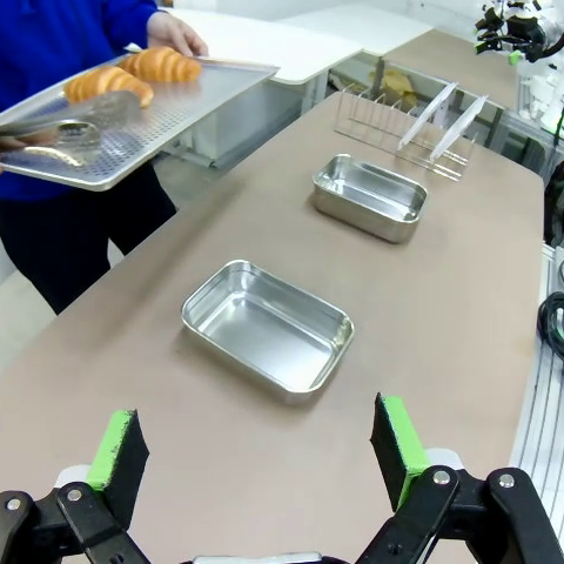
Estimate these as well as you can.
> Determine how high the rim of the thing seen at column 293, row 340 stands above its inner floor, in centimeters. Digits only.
4.2
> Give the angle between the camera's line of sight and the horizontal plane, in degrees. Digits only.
48
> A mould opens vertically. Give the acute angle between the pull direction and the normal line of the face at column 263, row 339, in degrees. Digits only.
0
